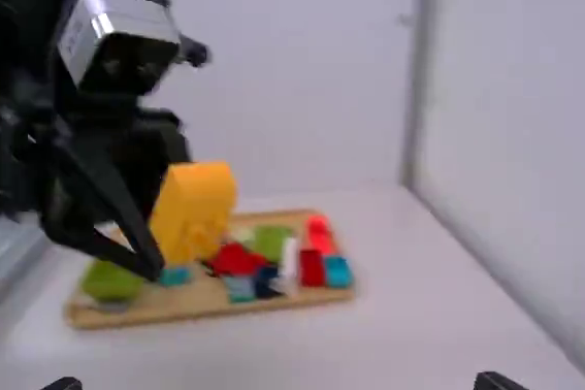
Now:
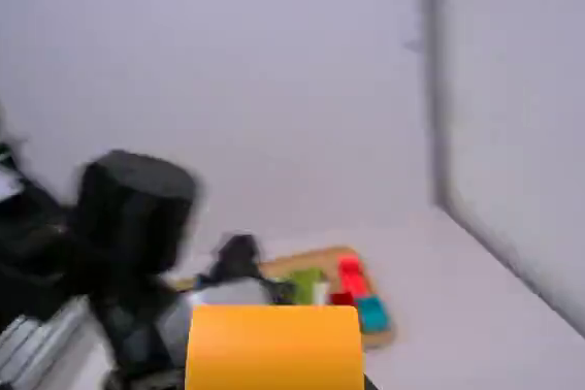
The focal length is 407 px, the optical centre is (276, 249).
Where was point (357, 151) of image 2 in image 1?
[336, 119]
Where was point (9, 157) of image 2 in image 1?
moved
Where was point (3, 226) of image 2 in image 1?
moved
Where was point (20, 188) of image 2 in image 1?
moved
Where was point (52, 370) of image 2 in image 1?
[1, 299]
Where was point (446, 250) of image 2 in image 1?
[408, 225]
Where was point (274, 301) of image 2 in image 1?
moved
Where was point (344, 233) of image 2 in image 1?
[312, 200]
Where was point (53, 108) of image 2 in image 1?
out of view
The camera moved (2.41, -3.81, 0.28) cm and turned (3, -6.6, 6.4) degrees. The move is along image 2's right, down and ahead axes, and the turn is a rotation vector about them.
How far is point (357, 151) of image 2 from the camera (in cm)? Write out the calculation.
Match in image 1: (336, 119)
Lens distortion: small
Corrected for the turn = (336, 119) rotated by (-3, 6.6, -6.4) degrees = (370, 131)
Parallax in y = 131 - 151 = -20 px
Pixels from centre = 131 - 249 = -118 px
Depth = (focal length × move down - pixels from centre × move ahead) / parallax = (407 × (-3.81) - (-118) × 0.28) / (-20) = (-1550.67 - (-33.04)) / (-20) = -1517.63 / (-20) = 75.9 cm
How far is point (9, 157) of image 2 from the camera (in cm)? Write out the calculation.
Match in image 1: it moved, so can't triangulate
Estimated depth ≈ 27.4 cm
